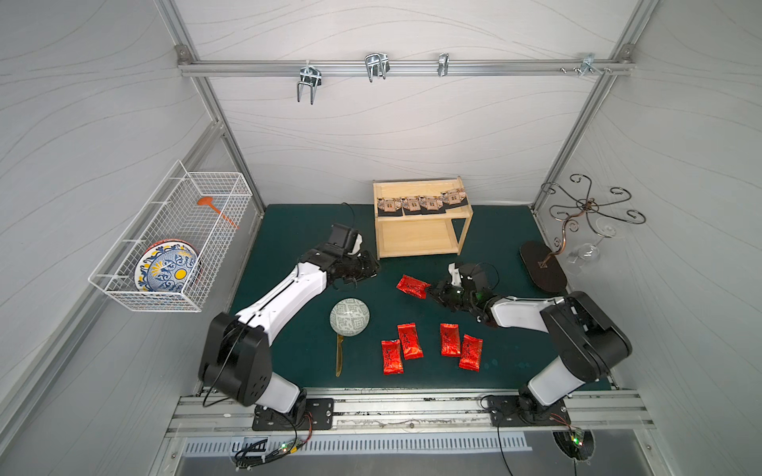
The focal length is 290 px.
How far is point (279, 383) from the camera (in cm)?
56.6
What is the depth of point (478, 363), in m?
0.81
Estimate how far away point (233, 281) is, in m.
1.07
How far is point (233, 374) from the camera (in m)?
0.44
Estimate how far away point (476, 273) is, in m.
0.73
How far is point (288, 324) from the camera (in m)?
0.52
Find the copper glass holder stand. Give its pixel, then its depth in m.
(544, 265), 1.025 m
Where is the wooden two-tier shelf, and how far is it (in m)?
(441, 234), 1.124 m
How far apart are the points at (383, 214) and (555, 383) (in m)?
0.61
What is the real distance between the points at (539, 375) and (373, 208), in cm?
61.6
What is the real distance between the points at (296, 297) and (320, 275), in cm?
7.3
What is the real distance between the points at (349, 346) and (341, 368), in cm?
6.5
